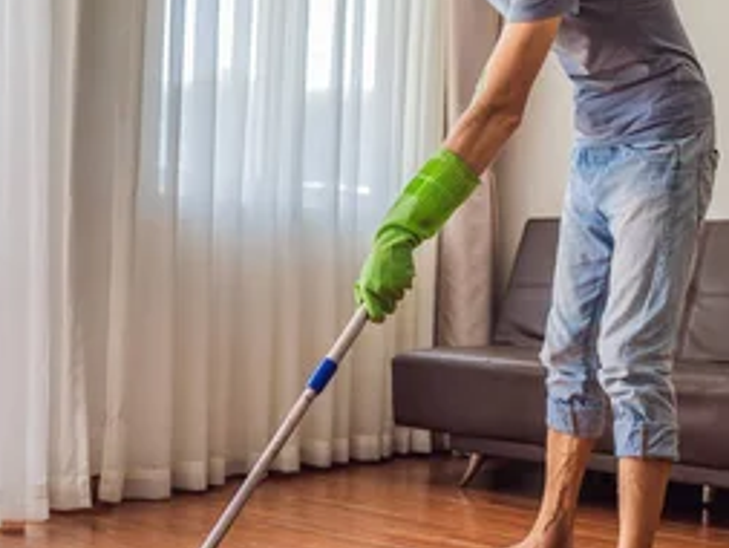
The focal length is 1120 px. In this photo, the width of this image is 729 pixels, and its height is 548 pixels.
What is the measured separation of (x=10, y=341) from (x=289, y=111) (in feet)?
3.29

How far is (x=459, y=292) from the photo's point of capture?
355 centimetres

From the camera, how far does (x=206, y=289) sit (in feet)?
9.46

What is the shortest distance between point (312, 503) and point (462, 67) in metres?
1.51

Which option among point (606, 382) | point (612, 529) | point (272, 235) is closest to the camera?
point (606, 382)

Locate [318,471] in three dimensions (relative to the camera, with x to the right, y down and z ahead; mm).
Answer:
(-124, 559, 3194)

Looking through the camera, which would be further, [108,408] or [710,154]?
[108,408]

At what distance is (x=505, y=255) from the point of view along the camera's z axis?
376 cm

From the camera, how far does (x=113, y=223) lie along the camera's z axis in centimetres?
266

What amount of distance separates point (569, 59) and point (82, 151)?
4.36 ft

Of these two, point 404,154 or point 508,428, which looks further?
point 404,154

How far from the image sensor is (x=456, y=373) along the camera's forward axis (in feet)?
9.56

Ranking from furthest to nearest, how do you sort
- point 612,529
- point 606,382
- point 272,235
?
point 272,235 > point 612,529 > point 606,382

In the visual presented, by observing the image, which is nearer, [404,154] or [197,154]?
[197,154]

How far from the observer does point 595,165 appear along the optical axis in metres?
1.79

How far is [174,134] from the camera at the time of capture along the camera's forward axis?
2789 mm

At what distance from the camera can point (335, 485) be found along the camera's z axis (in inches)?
117

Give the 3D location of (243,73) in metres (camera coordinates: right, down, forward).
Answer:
(-0.30, -0.51, 2.93)

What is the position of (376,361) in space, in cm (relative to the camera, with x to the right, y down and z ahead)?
(4, 27, 340)

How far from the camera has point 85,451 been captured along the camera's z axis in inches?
101

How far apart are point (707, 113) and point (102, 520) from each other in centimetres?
157

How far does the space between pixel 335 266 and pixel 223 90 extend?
599 millimetres

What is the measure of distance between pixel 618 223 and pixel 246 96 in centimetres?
146
